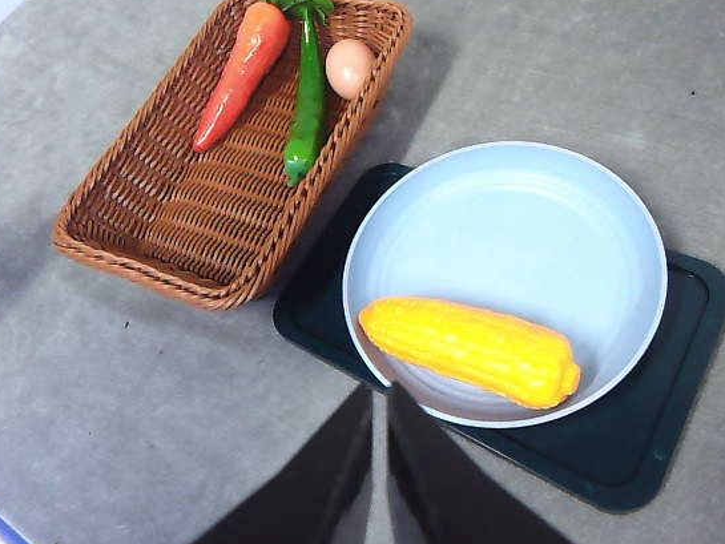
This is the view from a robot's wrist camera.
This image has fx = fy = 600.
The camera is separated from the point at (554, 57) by 0.490 meters.
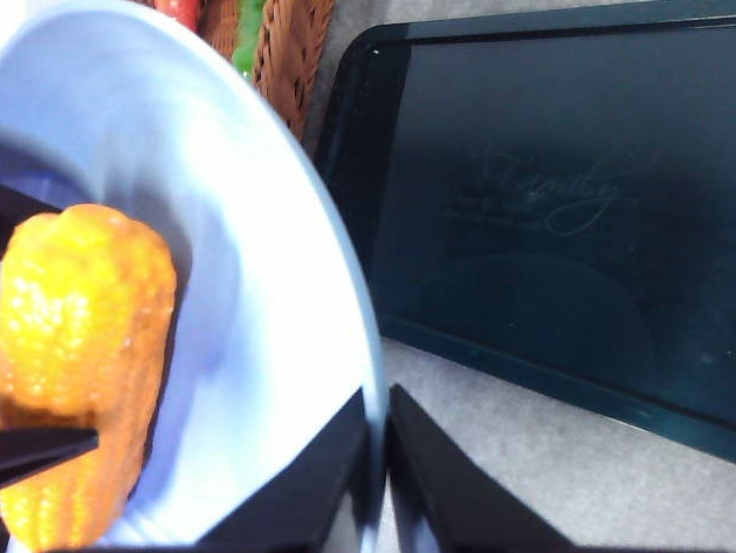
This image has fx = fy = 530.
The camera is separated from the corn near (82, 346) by 0.149 meters.
